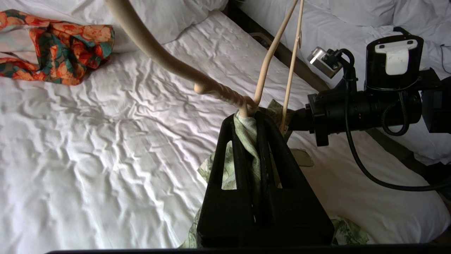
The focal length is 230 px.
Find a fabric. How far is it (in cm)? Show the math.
Position in the image: (66, 48)
Edge pixels: (48, 81), (58, 21)
Span in the image = sqrt((58 - 48)**2 + (81 - 21)**2) = 61 px
Real span ~ 20.3 cm
Distance from the camera = focal length * real span / span in the image = 230 * 20.3 / 61 = 76.5 cm
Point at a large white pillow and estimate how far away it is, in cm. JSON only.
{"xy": [360, 12], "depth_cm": 120.9}
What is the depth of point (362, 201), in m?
0.56
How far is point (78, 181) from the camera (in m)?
0.54
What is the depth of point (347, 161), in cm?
63.6
